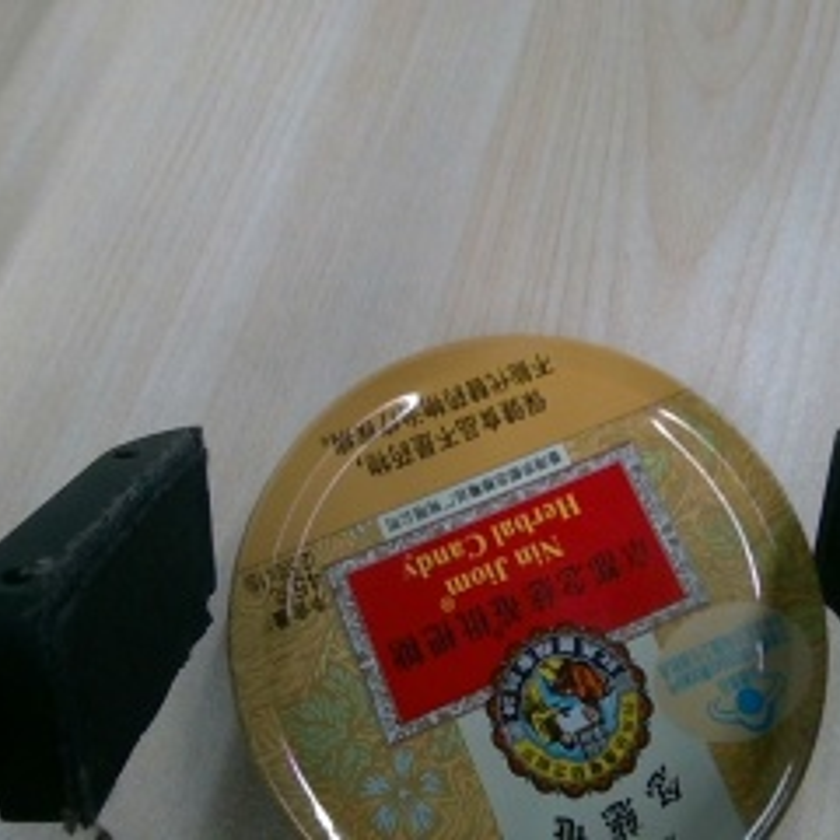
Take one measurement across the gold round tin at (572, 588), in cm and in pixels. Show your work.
Physical size ≈ 6.8 cm
Edge pixels: (236, 588), (817, 588)
Size in pixels = 817 - 236 = 581 px
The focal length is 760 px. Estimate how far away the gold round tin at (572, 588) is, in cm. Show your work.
Distance = focal length * physical size / size in pixels = 760 * 6.8 / 581 = 8.9 cm
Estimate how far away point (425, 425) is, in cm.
9.5
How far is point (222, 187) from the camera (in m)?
0.131
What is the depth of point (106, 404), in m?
0.120
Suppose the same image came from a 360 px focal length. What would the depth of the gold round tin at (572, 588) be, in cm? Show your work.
Distance = focal length * physical size / size in pixels = 360 * 6.8 / 581 = 4.2 cm
